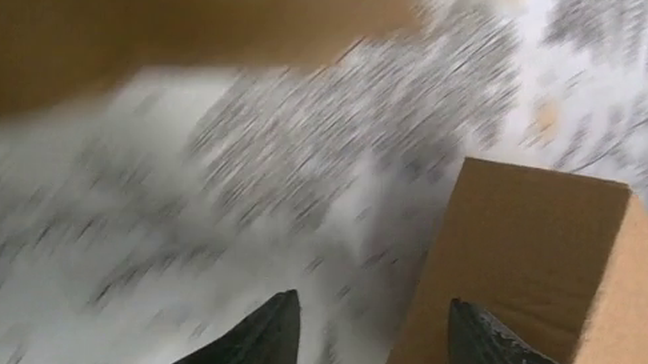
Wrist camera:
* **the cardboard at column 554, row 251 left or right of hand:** right
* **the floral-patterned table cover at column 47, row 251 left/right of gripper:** left
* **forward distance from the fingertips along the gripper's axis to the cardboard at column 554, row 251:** 0.015 m
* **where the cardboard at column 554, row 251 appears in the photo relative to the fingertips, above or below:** above
